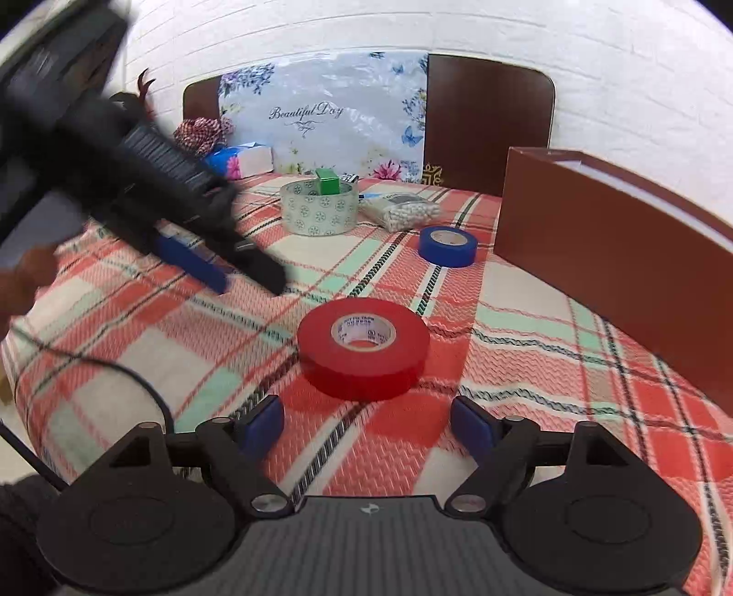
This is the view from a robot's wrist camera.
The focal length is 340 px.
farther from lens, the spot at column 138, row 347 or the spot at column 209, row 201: spot at column 138, row 347
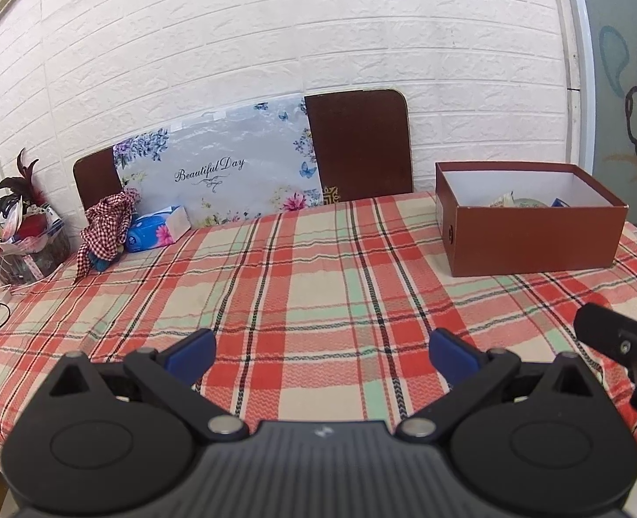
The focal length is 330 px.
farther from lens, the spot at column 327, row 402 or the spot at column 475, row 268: spot at column 475, row 268
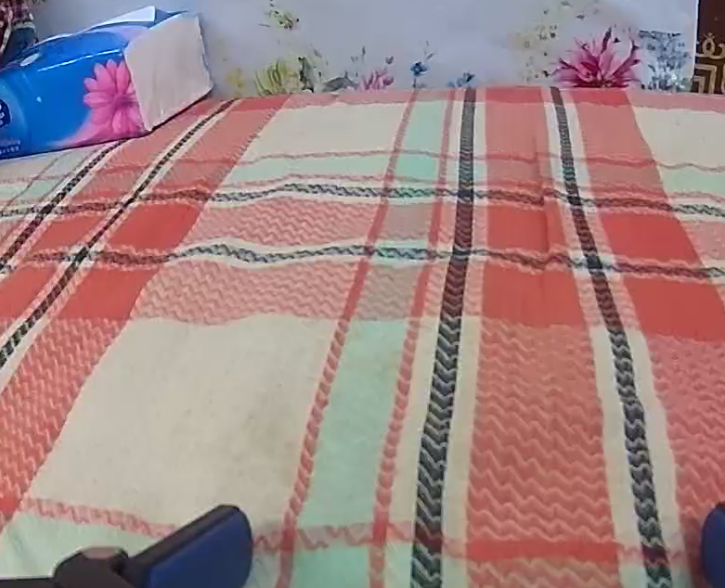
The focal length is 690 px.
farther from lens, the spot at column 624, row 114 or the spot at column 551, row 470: spot at column 624, row 114
